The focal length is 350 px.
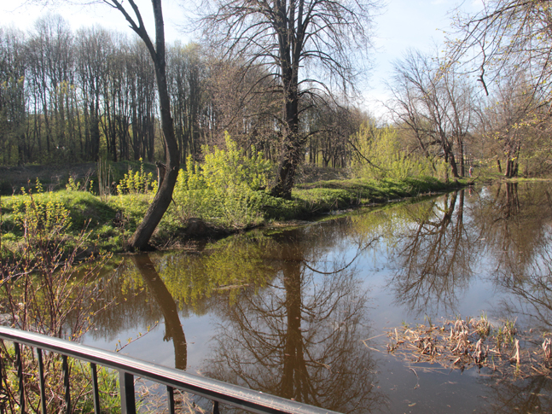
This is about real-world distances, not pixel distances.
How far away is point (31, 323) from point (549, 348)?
17.4 ft

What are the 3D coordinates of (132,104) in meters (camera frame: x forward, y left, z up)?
(31.19, 12.59, 9.01)

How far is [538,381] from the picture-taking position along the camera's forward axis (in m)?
3.37

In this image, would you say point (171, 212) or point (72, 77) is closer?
point (171, 212)

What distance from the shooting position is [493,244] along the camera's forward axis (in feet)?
29.7

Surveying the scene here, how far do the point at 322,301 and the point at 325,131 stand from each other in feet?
30.8

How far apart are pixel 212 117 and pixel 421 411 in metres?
32.1

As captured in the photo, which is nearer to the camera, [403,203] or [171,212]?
[171,212]

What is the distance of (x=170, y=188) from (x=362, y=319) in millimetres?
5607

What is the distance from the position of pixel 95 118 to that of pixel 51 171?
6.81 metres

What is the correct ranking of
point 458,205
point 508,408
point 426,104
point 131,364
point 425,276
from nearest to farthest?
point 131,364
point 508,408
point 425,276
point 458,205
point 426,104

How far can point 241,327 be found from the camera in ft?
15.9

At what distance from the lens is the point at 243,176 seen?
1238 cm

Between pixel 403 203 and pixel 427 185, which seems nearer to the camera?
pixel 403 203

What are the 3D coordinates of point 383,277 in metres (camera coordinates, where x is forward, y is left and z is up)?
(6.83, -2.13, -1.40)

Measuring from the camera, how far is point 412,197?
22.7 meters

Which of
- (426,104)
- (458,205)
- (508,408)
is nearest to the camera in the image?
(508,408)

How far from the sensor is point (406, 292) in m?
5.99

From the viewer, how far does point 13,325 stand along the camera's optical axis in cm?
290

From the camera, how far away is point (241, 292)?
240 inches

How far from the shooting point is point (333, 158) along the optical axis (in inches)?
1882

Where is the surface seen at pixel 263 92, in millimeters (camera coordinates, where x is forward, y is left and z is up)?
(12984, 466, 4242)

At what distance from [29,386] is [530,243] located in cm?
1050
